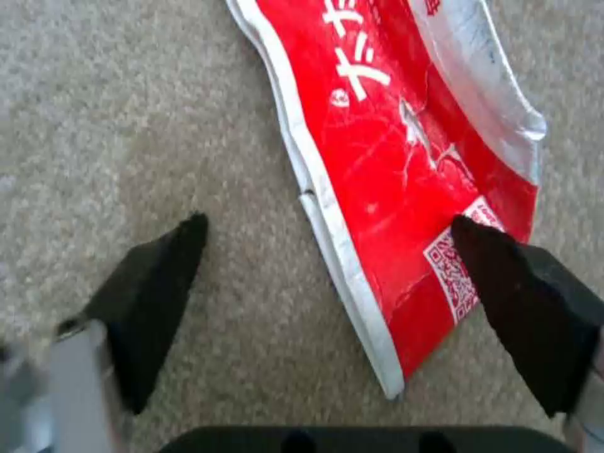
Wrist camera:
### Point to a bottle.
This image doesn't seem to have a bottle in it.

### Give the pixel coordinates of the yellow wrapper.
This image doesn't seem to have a yellow wrapper in it.

### At which pixel can you see the flat red-and-white packet, and how far away, in inches?
(409,151), 5.3 inches

### which one closer to camera, pixel (577,212) or pixel (494,403)?
Pixel (494,403).

